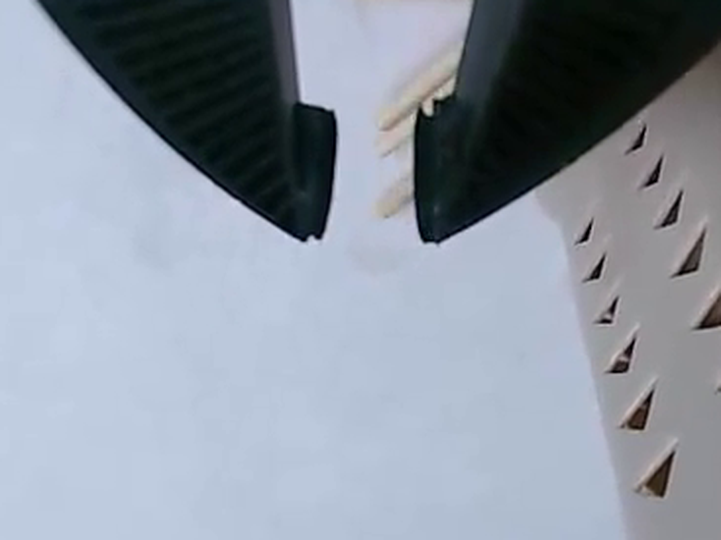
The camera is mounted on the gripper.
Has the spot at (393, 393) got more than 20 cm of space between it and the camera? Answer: yes
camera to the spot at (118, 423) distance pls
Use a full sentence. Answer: In camera coordinates, the spot at (118, 423) has a depth of 31.2 cm.
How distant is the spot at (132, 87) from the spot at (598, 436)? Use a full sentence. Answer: Going straight from the spot at (598, 436) to the spot at (132, 87) covers 25.0 cm.
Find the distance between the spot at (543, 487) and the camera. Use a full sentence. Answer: The spot at (543, 487) appears at a camera distance of 32.7 cm.
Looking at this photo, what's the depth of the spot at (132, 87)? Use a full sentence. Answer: The estimated depth of the spot at (132, 87) from the camera is 10.5 cm.
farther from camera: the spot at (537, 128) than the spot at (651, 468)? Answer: no
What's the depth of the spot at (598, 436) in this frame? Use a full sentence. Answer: The scene depth at the spot at (598, 436) is 31.4 cm.
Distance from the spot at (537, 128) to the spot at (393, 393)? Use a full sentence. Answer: The distance from the spot at (393, 393) to the spot at (537, 128) is 20.5 cm.
